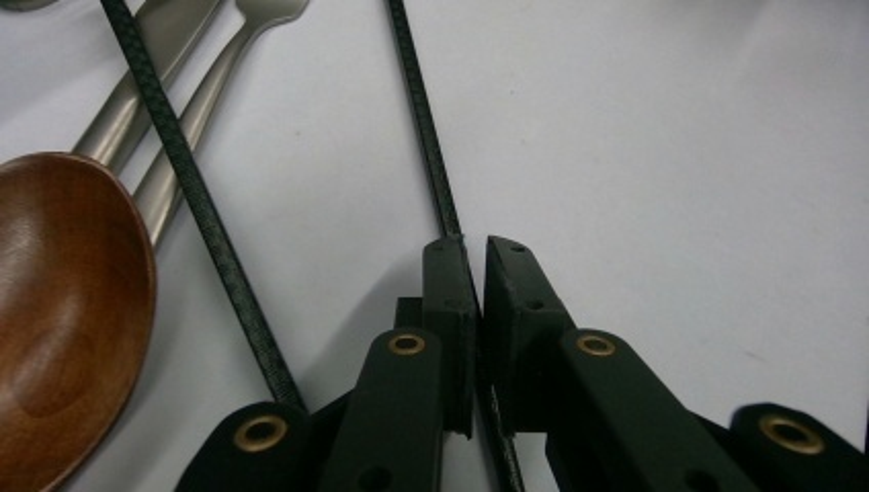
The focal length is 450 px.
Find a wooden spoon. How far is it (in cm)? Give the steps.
Location: (62, 308)
Opposite edges: (77, 156), (77, 466)
Size in pixels = 466 - 156 = 310 px
Real size: about 5.9 cm
Depth = focal length * real size / size in pixels = 450 * 5.9 / 310 = 8.6 cm
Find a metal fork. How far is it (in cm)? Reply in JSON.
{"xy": [205, 113], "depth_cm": 12.8}
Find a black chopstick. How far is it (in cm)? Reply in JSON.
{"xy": [427, 144], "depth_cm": 13.6}
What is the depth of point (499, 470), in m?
0.09
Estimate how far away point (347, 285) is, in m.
0.11
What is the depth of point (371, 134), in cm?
13.5
